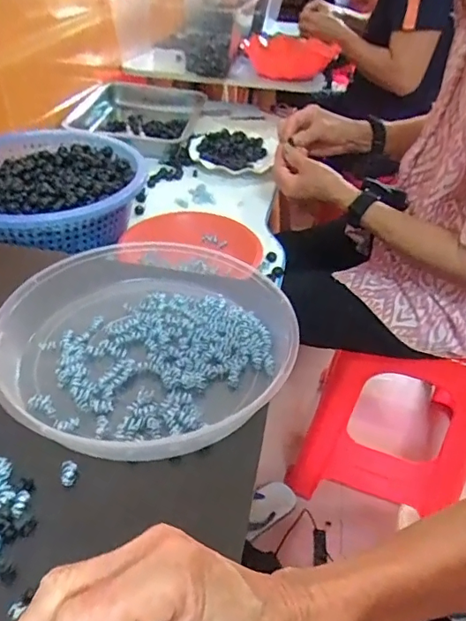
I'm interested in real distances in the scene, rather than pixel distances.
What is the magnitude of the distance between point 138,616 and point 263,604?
2.14 inches

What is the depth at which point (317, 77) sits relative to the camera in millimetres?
1315

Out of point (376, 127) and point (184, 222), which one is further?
point (376, 127)

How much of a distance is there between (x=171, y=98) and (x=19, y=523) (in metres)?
1.143

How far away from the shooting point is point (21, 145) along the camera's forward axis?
2.605 ft

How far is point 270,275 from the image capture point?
2.278 feet

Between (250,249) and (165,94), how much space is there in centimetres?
70.3

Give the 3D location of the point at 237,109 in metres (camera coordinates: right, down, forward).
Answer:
(0.012, -0.488, 1.226)

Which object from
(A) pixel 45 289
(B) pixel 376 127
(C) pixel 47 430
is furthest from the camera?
(B) pixel 376 127

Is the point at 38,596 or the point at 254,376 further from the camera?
the point at 254,376

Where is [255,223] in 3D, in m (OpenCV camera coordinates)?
(0.037, -0.143, 0.829)

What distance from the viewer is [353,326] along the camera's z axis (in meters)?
0.797

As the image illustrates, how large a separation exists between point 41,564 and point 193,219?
55.3cm

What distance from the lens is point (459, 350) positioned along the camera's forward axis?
31.24 inches

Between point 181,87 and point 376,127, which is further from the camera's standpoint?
point 181,87

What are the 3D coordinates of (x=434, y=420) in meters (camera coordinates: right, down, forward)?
(0.556, 0.303, 1.397)

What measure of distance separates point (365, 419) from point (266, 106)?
85.7cm

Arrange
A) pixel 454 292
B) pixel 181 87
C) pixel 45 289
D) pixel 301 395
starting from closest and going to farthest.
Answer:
pixel 45 289 → pixel 454 292 → pixel 181 87 → pixel 301 395

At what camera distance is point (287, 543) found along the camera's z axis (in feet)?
3.542

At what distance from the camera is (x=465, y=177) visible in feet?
2.212

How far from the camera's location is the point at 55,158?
0.739 m

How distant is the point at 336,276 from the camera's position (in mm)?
855

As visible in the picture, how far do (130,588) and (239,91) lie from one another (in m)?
1.229
